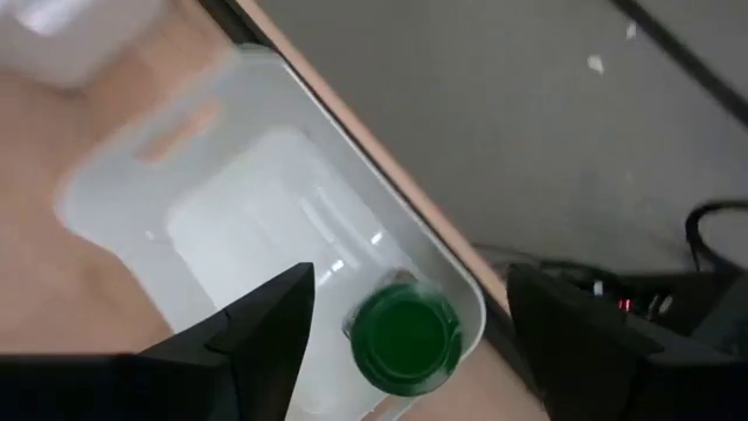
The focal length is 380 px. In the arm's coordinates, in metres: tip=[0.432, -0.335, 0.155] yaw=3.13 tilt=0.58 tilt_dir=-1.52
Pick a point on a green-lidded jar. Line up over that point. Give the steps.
Green-lidded jar: pixel (406, 333)
Spot straight below the gripper: (405, 283)
Offset right in the picture ≈ 0.000 m
Offset up in the picture ≈ -0.020 m
Picture right, in the arm's axes = (cos(yaw), sin(yaw)) = (cos(3.13), sin(3.13)) = (-1.000, 0.012)
Picture up, in the arm's axes = (-sin(yaw), cos(yaw)) = (-0.012, -1.000)
Move = offset right × picture right + offset up × picture up = 0.000 × (-1.000, 0.012) + (-0.020) × (-0.012, -1.000) = (0.000, 0.020) m
Target = tip + move = (0.432, -0.335) + (0.000, 0.020) = (0.432, -0.315) m
Distance to move = √(0.000² + 0.020²) = 0.02000 m
Lined up already (within 0.02 m)? 0.02000 ≥ 0.02, so no
